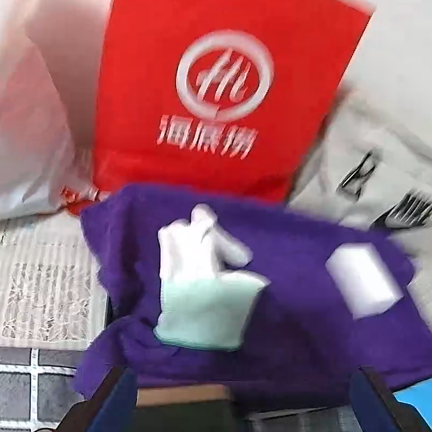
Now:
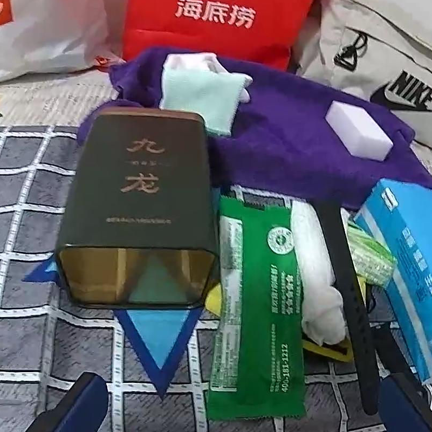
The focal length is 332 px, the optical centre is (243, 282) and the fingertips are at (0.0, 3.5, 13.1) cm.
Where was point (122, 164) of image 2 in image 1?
out of view
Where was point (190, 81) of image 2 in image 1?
[194, 299]
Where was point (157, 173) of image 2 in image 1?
out of view
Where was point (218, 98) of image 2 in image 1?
[228, 313]
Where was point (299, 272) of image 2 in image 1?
out of view
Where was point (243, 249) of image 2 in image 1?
out of view
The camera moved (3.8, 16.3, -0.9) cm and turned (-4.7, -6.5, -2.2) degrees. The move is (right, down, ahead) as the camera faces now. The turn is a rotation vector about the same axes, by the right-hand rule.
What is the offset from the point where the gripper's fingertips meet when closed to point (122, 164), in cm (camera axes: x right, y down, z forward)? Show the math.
Match in image 1: out of view, so can't triangulate
Depth by eye ≈ 16.1 cm
Right of the camera ≈ -6.5 cm
Down from the camera ≈ -6.3 cm
From the fingertips = (right, down, depth) - fingertips = (-6.5, -6.3, 16.1) - (0.0, 3.5, 13.1) = (-6.5, -9.8, 3.0) cm
Between the fingers? no
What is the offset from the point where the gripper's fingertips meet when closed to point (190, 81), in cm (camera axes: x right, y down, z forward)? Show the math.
Match in image 1: (194, 299)
Lens distortion: too large to triangulate
Depth by eye ≈ 24.3 cm
Right of the camera ≈ -4.5 cm
Down from the camera ≈ -17.2 cm
From the fingertips = (right, down, depth) - fingertips = (-4.5, -17.2, 24.3) - (0.0, 3.5, 13.1) = (-4.5, -20.7, 11.2) cm
Between the fingers? no
